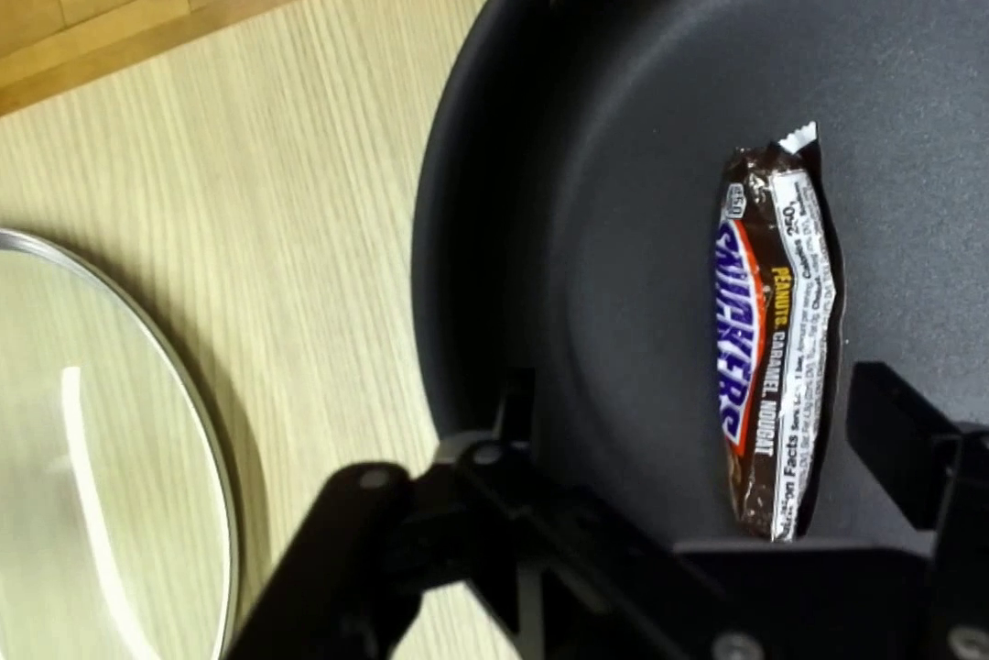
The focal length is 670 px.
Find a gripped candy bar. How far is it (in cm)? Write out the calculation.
Pixel: (778, 259)
Edges: (717, 333), (839, 330)
Size in the image = sqrt((839 - 717)^2 + (333 - 330)^2) = 122 px
Physical size: about 3.6 cm
Distance = focal length * physical size / size in the image = 670 * 3.6 / 122 = 19.8 cm
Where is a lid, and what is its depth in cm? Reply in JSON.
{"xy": [107, 519], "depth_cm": 29.7}
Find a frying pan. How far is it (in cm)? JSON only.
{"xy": [973, 97], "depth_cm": 21.3}
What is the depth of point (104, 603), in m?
0.298
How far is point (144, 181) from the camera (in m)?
0.290
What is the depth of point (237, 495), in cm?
28.3
